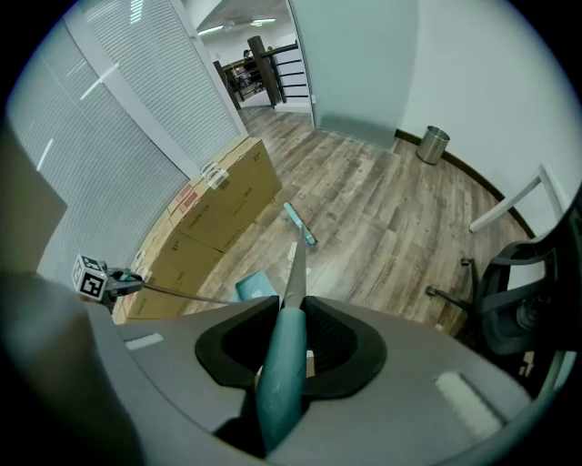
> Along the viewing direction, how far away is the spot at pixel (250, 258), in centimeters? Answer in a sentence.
The distance from the camera to the spot at pixel (250, 258) is 90.8 centimeters.
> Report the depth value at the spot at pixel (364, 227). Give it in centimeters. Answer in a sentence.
The range from the camera to the spot at pixel (364, 227) is 82.9 centimeters.
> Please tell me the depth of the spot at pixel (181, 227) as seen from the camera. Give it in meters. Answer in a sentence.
In this image, the depth of the spot at pixel (181, 227) is roughly 0.589 meters.
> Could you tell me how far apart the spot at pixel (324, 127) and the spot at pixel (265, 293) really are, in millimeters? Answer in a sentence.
The estimated distance from the spot at pixel (265, 293) to the spot at pixel (324, 127) is 1783 millimeters.
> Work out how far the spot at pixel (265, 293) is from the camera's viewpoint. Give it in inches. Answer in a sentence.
The camera sees the spot at pixel (265, 293) at a depth of 30.8 inches.
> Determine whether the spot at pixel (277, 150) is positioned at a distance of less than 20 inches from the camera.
No.
